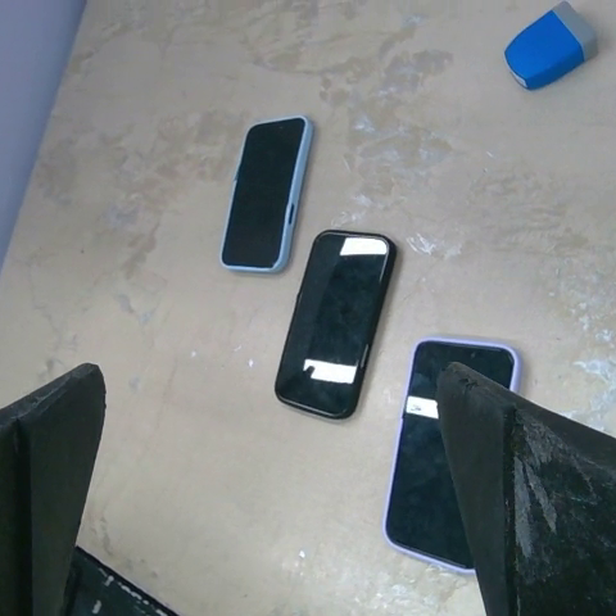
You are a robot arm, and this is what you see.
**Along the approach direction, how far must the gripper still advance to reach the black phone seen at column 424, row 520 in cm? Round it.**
5cm.

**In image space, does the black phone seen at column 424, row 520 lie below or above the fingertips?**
Below.

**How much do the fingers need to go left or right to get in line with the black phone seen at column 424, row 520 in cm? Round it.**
Right: 10cm.

